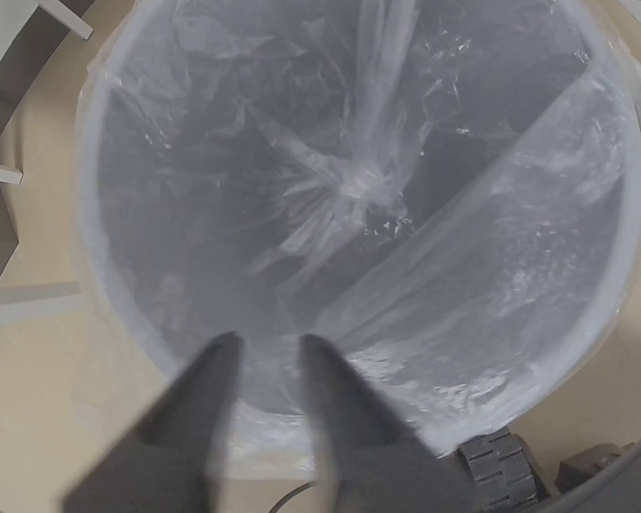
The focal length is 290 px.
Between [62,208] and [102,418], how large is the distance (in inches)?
14.12

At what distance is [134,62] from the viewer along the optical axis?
94 mm

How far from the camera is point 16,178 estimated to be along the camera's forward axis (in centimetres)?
37.0

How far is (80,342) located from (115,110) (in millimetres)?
461

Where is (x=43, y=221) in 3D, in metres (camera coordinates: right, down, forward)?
(-0.489, -0.035, 0.380)

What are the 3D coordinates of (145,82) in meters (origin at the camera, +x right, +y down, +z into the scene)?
(-0.080, -0.078, 0.103)

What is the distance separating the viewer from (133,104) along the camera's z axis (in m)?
0.103

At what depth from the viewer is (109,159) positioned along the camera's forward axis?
102 millimetres

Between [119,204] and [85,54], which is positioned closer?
[119,204]

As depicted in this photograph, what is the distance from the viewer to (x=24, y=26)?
0.259 meters

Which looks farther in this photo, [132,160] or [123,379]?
[123,379]

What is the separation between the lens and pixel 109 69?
0.289 feet

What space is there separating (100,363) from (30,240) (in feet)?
0.910

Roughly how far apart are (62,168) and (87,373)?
0.352m

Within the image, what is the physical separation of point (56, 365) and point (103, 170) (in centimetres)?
52.1

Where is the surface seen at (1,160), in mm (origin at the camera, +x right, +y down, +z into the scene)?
(-703, -171, 388)

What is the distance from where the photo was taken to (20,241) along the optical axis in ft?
1.280

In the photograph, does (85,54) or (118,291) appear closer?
(118,291)

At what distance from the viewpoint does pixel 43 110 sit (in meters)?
0.365

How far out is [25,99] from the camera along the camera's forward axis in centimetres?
36.8

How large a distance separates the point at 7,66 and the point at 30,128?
0.490 ft
